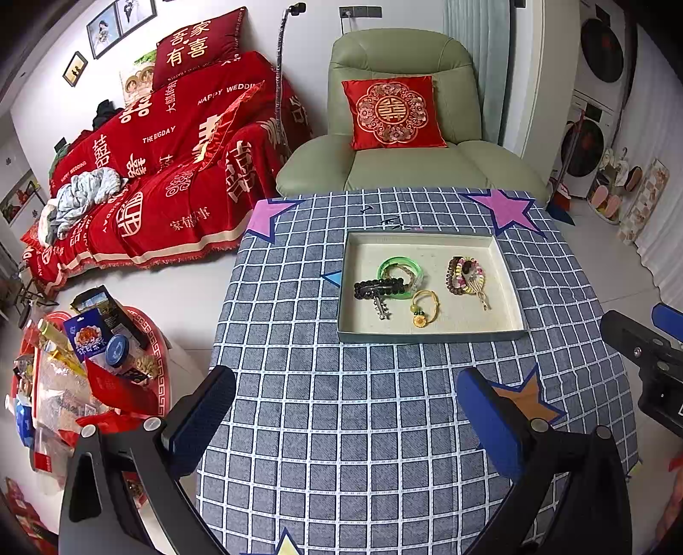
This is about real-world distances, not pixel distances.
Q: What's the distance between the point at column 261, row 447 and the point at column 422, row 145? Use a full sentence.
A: The actual distance between the point at column 261, row 447 and the point at column 422, row 145 is close to 1159mm.
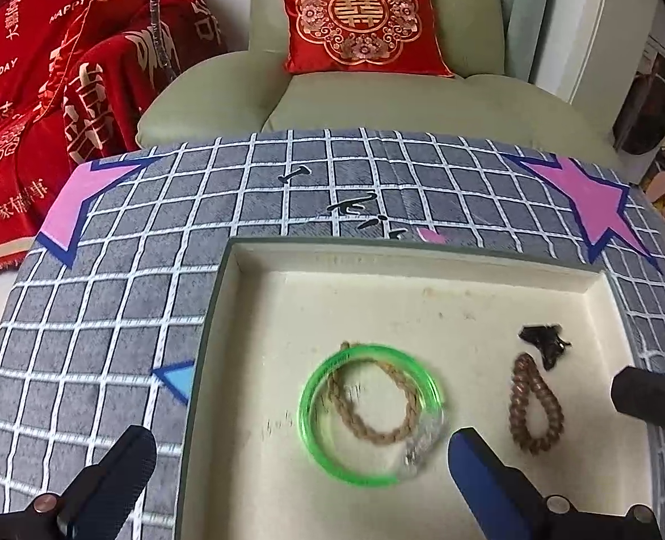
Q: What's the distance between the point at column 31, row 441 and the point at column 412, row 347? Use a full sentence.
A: The actual distance between the point at column 31, row 441 and the point at column 412, row 347 is close to 271mm.
